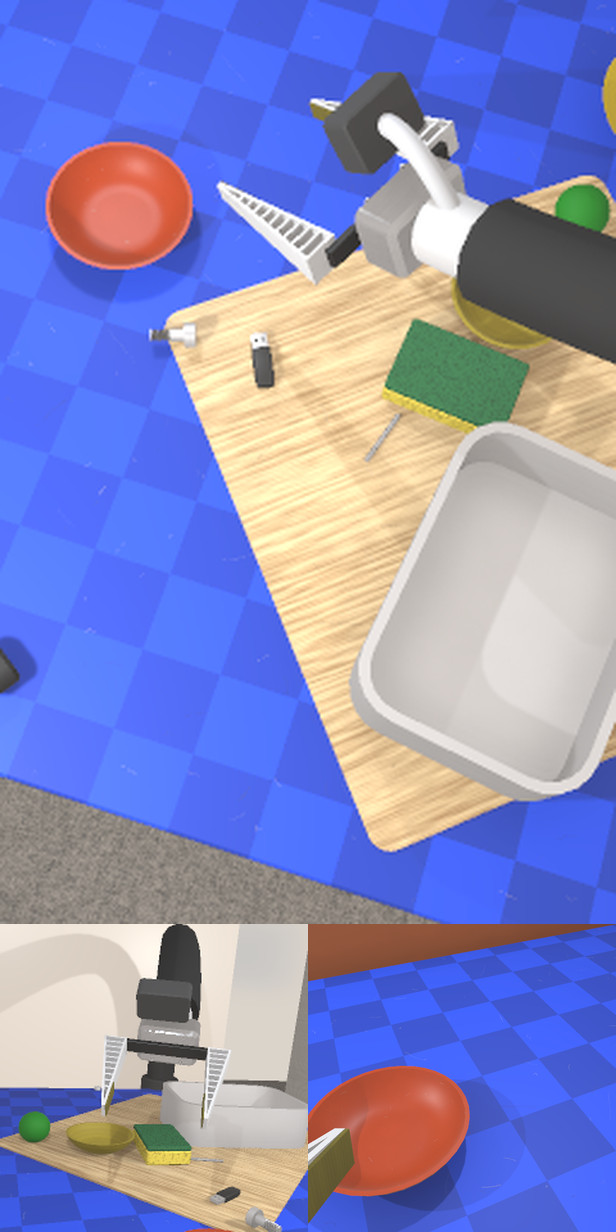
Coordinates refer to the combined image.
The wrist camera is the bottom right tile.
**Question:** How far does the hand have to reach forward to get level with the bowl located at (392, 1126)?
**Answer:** 130 mm

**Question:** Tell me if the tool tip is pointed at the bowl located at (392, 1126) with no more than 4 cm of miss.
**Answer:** no

